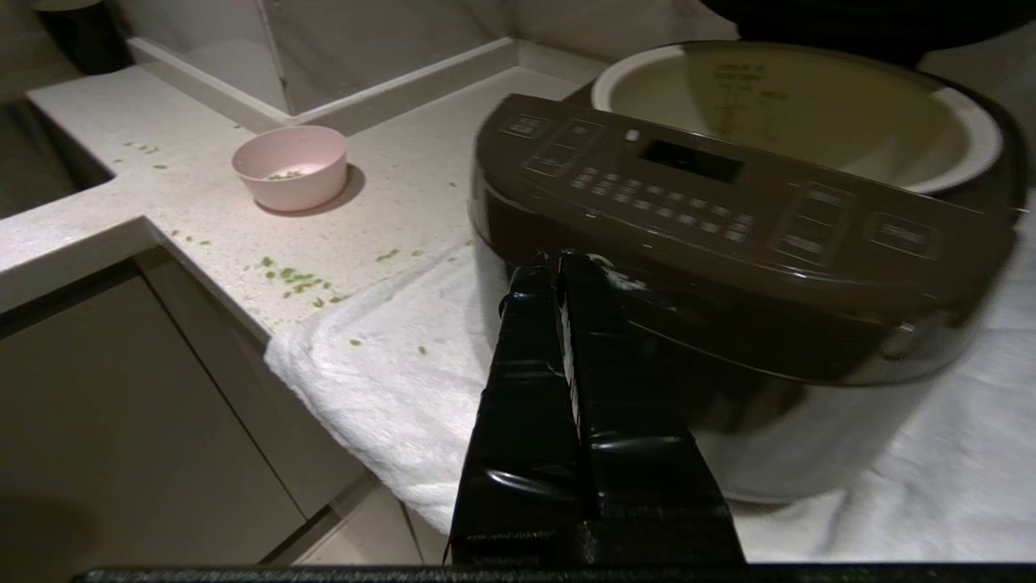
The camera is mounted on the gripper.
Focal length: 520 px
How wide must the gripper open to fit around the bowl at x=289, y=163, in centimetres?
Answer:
I'd say 12.1 centimetres.
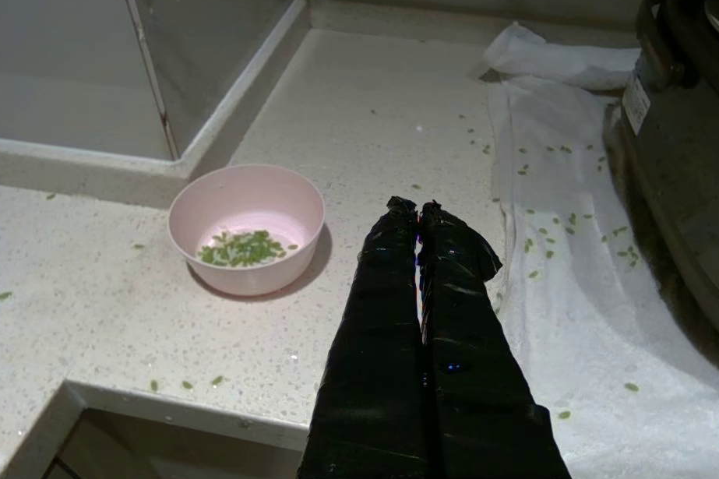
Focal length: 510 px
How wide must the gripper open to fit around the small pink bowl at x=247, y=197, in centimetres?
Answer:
I'd say 11.9 centimetres.
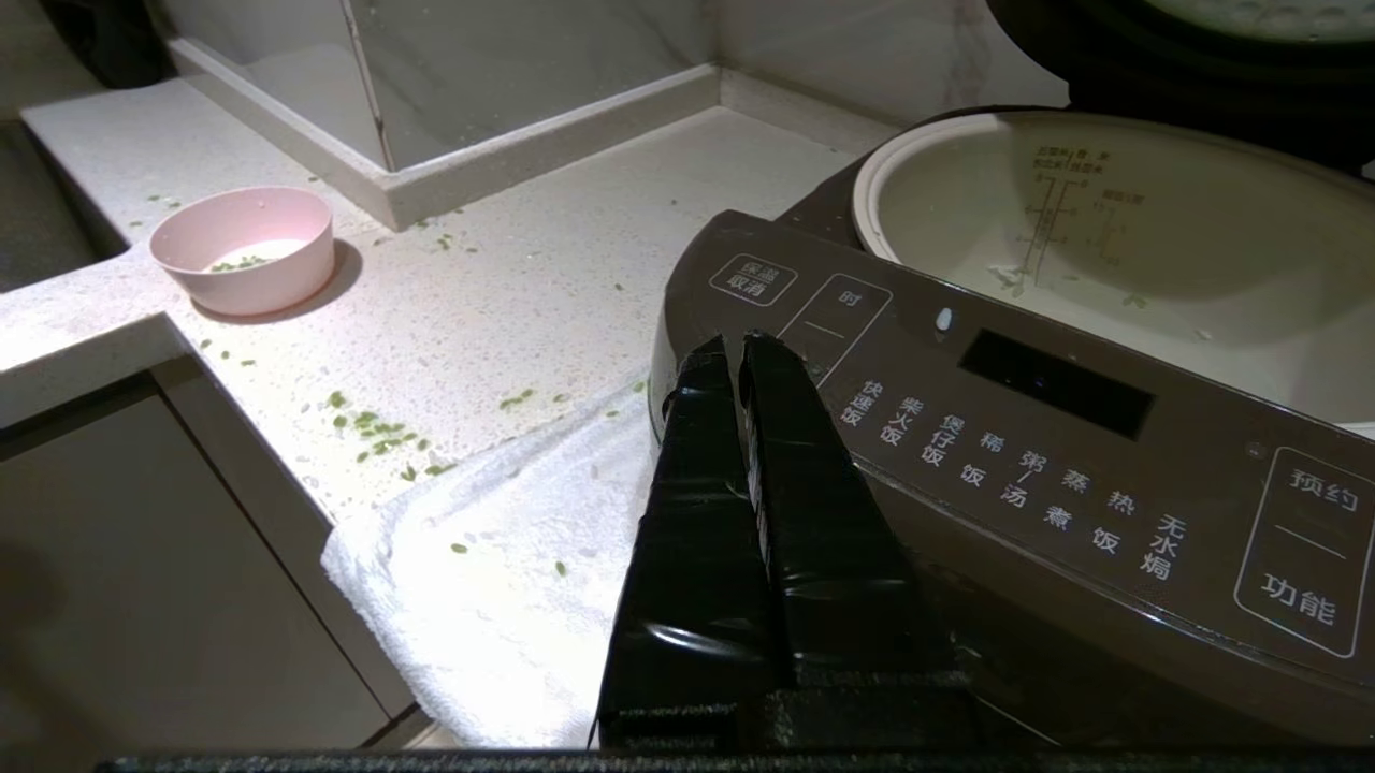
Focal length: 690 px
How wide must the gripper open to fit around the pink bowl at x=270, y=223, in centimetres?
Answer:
I'd say 12.5 centimetres.
